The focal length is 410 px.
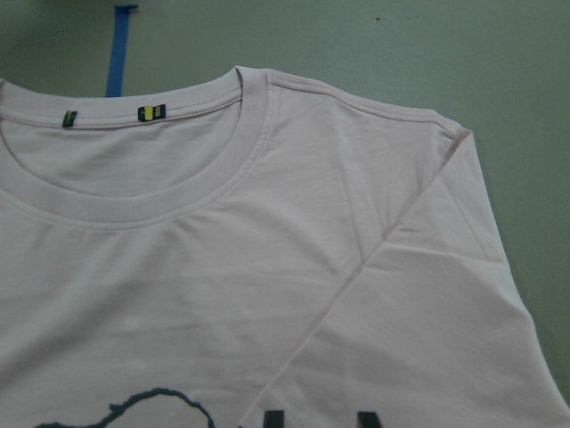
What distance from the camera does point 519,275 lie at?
0.225 metres

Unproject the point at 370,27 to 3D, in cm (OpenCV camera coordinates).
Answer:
(6.2, -13.6, 30.2)

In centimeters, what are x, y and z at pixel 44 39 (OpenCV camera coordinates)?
(-17.1, -12.2, 29.0)

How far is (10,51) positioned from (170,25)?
112 millimetres

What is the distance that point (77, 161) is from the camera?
0.249 metres

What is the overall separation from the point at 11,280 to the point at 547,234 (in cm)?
29.7

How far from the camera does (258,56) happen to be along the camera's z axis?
0.288 meters

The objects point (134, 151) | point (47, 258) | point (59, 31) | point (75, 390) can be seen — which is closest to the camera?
point (75, 390)

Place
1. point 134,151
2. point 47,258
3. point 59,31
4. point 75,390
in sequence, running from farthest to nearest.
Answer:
point 59,31 → point 134,151 → point 47,258 → point 75,390

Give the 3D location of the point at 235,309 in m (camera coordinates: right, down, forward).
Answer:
(-0.026, 0.051, 0.214)

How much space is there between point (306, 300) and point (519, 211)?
5.38 inches

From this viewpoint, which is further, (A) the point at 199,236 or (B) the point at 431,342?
(A) the point at 199,236

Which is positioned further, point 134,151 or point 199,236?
point 134,151

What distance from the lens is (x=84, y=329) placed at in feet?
0.683

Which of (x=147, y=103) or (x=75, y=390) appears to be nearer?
(x=75, y=390)

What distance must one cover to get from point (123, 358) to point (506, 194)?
23.1 cm

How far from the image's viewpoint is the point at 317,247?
229mm

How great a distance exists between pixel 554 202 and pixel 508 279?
0.061 m

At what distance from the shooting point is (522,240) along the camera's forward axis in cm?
23.4

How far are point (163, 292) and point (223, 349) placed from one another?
0.045 m

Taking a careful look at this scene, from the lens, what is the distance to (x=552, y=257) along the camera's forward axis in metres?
0.230

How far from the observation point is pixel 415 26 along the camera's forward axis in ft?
0.995

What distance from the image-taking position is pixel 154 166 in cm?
24.9
